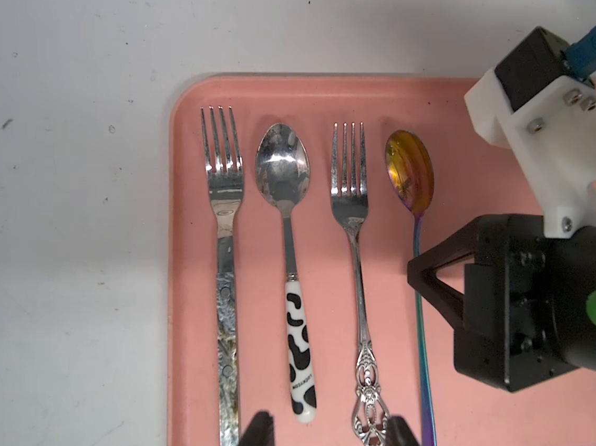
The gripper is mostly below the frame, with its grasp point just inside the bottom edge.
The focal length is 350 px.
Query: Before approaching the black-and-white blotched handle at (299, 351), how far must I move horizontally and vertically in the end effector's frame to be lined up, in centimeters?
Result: 2.1 centimeters left, then 7.9 centimeters down.
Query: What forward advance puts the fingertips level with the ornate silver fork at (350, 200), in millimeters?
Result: 174 millimeters.
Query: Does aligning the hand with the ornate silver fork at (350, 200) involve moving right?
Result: Yes.
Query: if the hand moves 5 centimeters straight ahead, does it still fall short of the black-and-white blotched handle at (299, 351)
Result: Yes.
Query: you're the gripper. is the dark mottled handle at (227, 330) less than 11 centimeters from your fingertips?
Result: No.
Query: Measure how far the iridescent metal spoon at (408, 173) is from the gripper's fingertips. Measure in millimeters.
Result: 182 millimeters.
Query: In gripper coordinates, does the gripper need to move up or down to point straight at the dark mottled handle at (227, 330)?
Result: Down.
